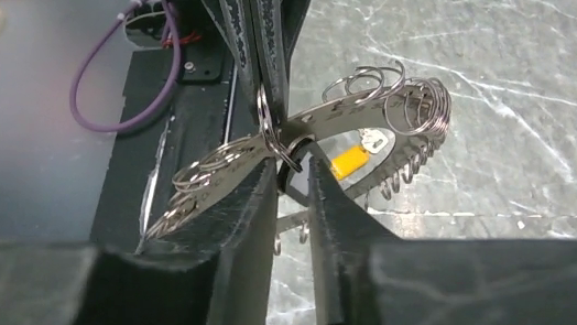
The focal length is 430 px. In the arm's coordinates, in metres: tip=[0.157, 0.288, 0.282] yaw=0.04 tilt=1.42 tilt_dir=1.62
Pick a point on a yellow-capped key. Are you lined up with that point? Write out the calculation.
Yellow-capped key: pixel (348, 162)
Where the gripper would land, going straight down: (291, 168)
Offset right in the image ≈ 0.027 m
Offset up in the image ≈ 0.122 m
Image right, in the arm's axes = (cos(yaw), sin(yaw)) = (cos(0.04), sin(0.04)) = (0.999, 0.040)
Image up, in the arm's axes = (-sin(yaw), cos(yaw)) = (-0.040, 0.999)
Move = offset right × image right + offset up × image up = 0.027 × (0.999, 0.040) + 0.122 × (-0.040, 0.999) = (0.022, 0.123) m
New position = tip + move = (0.157, 0.288) + (0.022, 0.123) = (0.179, 0.411) m
Length of the move = √(0.022² + 0.123²) = 0.125 m
Lined up (within 0.02 m)? 0.125 ≥ 0.02, so no
